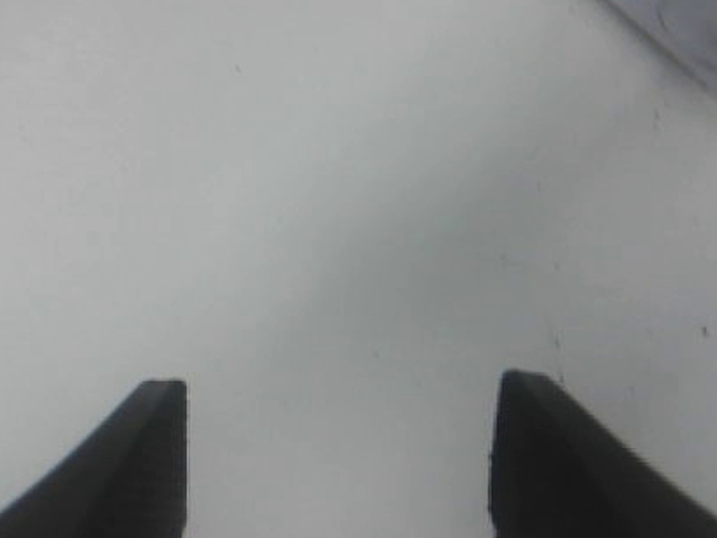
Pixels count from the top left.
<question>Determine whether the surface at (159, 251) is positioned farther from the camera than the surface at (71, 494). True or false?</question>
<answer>True</answer>
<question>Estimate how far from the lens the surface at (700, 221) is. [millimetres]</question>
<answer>324 millimetres</answer>
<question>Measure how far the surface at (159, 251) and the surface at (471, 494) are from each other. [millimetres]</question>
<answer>143 millimetres</answer>
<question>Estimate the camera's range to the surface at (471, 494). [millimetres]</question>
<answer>329 millimetres</answer>
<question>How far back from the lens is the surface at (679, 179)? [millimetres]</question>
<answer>320 millimetres</answer>
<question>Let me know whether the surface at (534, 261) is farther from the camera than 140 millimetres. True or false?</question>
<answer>True</answer>
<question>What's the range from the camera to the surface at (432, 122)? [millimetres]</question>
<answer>306 millimetres</answer>
